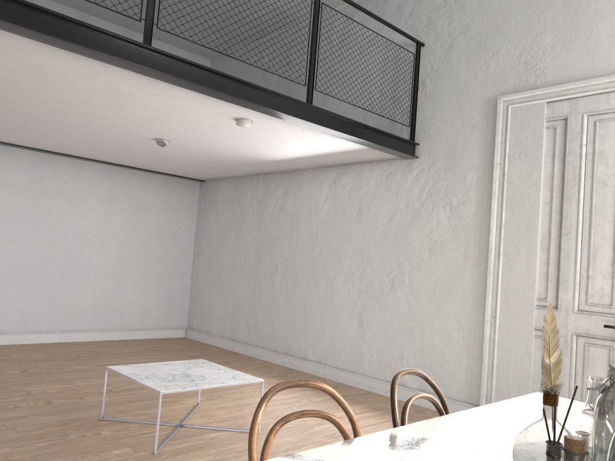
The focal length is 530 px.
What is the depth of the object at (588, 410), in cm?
161.8
